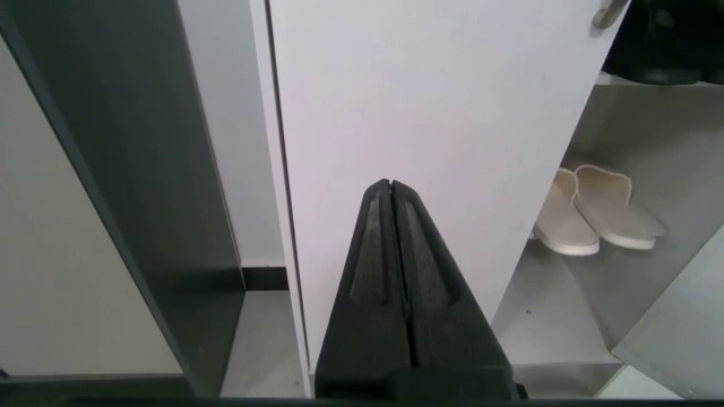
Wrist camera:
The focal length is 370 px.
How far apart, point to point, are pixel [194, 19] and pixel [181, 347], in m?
around 0.436 meters
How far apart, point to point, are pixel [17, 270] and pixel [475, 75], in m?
around 0.486 meters
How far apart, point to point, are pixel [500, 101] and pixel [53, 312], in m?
around 0.531 meters
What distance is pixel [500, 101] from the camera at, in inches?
around 11.3 inches
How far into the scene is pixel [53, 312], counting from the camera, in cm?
around 44.1 centimeters
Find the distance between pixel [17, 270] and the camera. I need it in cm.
around 39.4 centimeters
